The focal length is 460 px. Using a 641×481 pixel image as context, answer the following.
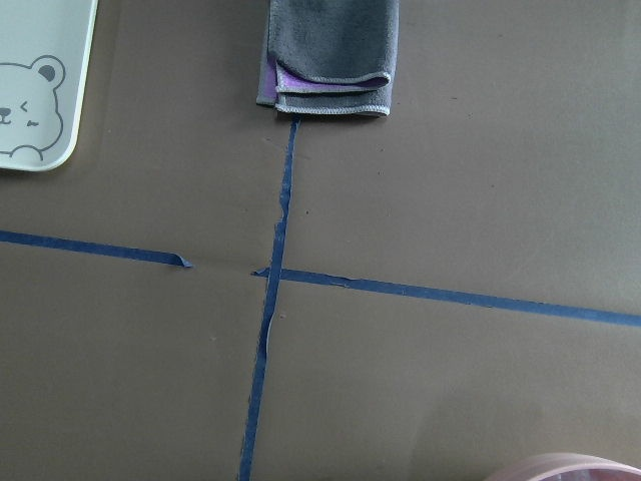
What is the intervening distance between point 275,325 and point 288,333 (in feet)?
0.044

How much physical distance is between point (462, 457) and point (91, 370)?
1.094 feet

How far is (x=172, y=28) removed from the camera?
430mm

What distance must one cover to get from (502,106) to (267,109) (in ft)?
0.703

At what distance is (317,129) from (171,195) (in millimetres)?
146

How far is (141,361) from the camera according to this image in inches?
16.10

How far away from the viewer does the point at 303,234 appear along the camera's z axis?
416 mm

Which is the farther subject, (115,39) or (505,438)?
(115,39)

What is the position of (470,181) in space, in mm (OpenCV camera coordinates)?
(134, -51, 419)

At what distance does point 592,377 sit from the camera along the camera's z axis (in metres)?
0.405

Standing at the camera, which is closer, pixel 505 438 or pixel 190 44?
pixel 505 438

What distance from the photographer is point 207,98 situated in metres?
0.425

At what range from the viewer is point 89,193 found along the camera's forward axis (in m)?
0.420

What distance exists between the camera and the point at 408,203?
41.8cm

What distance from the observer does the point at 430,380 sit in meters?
0.406

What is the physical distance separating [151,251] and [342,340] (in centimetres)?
18.8

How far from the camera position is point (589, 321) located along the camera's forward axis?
40.9 cm

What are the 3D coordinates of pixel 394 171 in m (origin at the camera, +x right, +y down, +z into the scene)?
(0.066, -0.061, 0.420)

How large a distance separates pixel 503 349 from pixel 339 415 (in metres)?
0.156

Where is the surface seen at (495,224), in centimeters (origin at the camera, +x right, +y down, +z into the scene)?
(15.6, -1.2, 41.6)
